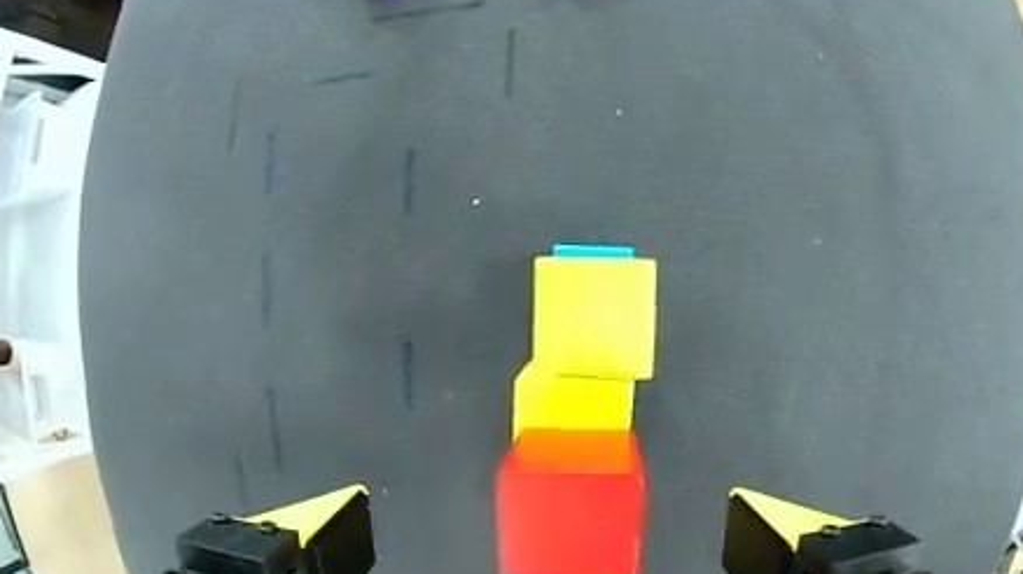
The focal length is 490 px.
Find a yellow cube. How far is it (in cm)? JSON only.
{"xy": [594, 304], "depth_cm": 12.2}
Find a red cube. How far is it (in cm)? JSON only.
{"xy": [573, 486], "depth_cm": 9.5}
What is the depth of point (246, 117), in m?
0.22
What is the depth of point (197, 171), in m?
0.23
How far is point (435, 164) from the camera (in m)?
0.21
